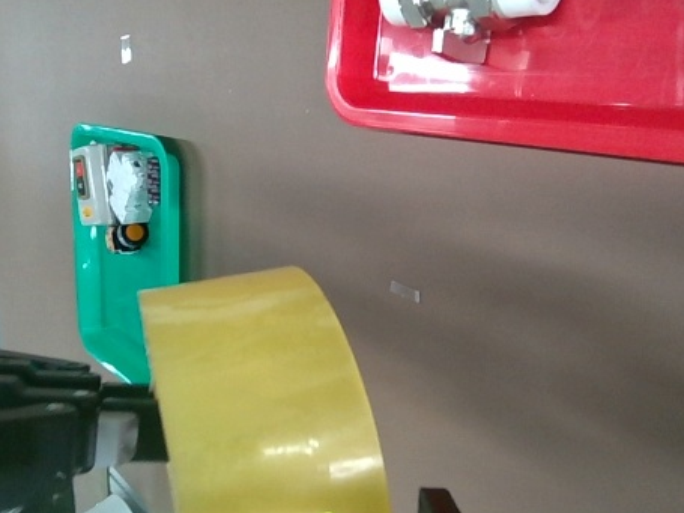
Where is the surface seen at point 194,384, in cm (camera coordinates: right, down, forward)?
(-4.8, 4.1, 18.3)

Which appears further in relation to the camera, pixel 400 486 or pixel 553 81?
pixel 400 486

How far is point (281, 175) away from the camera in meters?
0.523

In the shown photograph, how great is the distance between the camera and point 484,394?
406mm

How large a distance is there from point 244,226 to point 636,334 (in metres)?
0.359

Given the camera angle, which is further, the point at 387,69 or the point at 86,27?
the point at 86,27

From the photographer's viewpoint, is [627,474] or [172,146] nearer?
[627,474]

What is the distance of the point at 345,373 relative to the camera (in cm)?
19.5

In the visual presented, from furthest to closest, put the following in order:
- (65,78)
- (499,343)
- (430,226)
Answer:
(65,78)
(430,226)
(499,343)

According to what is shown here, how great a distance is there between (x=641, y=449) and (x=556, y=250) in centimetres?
12.2

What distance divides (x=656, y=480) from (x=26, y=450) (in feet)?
1.073

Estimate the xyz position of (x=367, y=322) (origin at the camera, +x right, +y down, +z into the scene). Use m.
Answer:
(0.020, 0.054, 0.474)

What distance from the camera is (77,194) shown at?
0.746 metres

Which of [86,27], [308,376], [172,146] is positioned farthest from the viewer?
[86,27]

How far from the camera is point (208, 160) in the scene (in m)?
0.599

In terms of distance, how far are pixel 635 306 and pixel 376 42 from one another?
0.807ft

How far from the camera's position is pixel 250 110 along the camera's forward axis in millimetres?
541

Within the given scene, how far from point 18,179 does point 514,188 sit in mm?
973

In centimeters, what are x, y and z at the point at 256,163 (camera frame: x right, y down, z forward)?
(-8.1, -8.7, 54.4)

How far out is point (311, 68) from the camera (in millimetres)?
478

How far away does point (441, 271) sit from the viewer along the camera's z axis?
16.43 inches

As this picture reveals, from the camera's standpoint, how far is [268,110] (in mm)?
523

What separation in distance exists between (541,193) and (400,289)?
12.9cm
